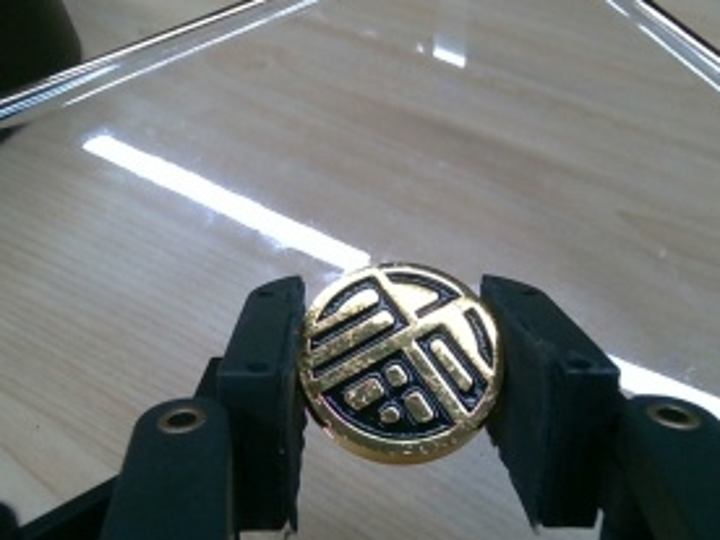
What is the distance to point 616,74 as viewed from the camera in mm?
244

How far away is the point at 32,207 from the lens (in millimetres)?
199

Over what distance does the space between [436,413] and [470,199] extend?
140mm

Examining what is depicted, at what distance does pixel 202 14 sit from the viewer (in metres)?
0.264

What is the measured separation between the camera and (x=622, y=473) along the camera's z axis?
68 mm

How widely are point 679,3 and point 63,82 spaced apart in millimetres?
281

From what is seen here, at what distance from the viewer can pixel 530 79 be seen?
0.242m

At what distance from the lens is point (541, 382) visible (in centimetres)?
7.3

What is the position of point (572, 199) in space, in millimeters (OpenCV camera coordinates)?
(76, -25, 206)

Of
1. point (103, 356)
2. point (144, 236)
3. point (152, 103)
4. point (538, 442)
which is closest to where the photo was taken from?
point (538, 442)

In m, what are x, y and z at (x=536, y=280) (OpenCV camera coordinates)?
(0.057, 0.004, 0.187)

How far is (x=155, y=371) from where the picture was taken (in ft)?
0.545

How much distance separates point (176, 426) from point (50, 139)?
7.60 inches

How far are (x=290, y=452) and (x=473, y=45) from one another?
0.227 metres

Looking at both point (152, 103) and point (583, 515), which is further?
point (152, 103)

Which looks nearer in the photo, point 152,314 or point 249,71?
point 152,314

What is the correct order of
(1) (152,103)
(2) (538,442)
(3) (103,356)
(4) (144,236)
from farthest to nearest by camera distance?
(1) (152,103), (4) (144,236), (3) (103,356), (2) (538,442)

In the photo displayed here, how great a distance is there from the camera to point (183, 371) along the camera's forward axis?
16.6 centimetres

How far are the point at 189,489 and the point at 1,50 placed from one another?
209 millimetres

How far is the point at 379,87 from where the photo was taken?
23.7cm

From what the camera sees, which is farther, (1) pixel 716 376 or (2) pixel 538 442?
(1) pixel 716 376

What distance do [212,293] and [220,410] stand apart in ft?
0.387

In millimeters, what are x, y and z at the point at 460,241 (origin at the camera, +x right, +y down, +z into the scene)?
(34, -10, 195)
